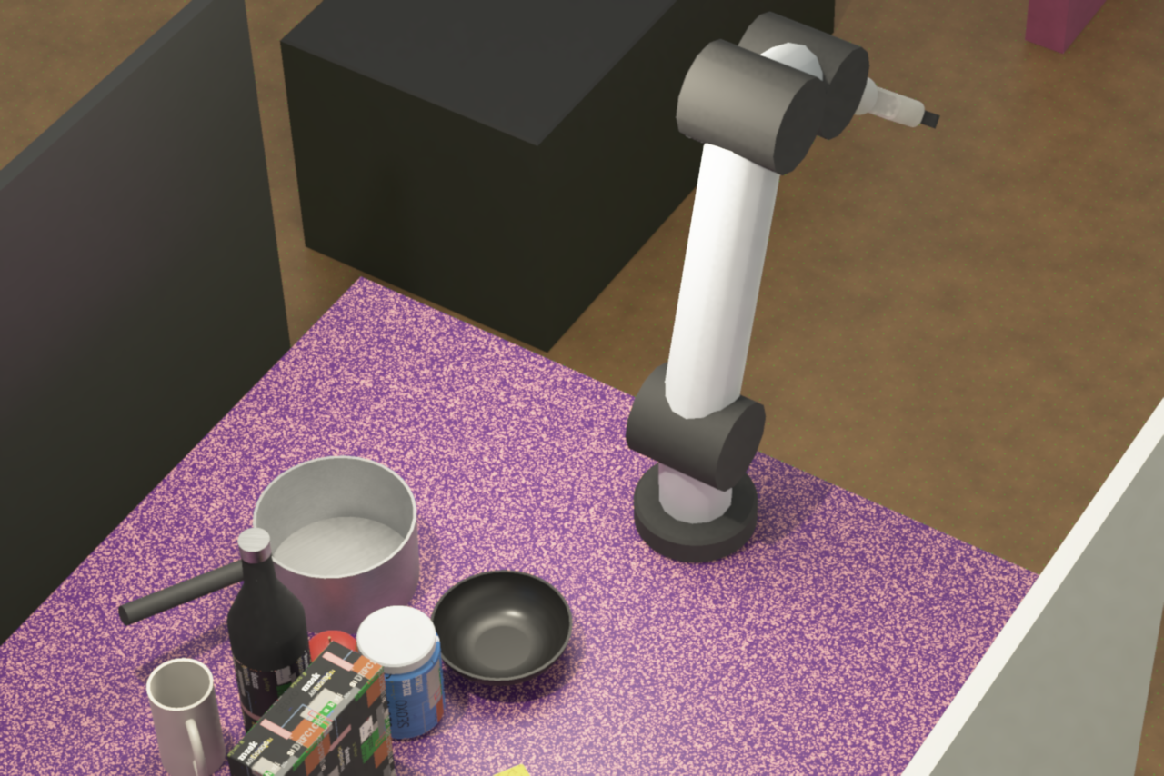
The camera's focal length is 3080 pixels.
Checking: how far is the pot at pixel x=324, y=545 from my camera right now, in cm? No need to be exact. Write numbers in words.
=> three hundred twenty-nine centimetres
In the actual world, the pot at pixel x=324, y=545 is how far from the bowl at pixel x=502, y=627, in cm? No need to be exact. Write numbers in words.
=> twenty-three centimetres
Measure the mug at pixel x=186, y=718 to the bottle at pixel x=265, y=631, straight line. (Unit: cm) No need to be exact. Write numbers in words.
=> fourteen centimetres
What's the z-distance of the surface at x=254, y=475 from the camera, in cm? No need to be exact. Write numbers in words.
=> three hundred thirty-seven centimetres
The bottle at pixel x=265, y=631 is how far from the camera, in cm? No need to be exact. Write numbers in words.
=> two hundred ninety-five centimetres
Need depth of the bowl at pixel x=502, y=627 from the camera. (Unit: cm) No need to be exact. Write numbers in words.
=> three hundred twenty-one centimetres
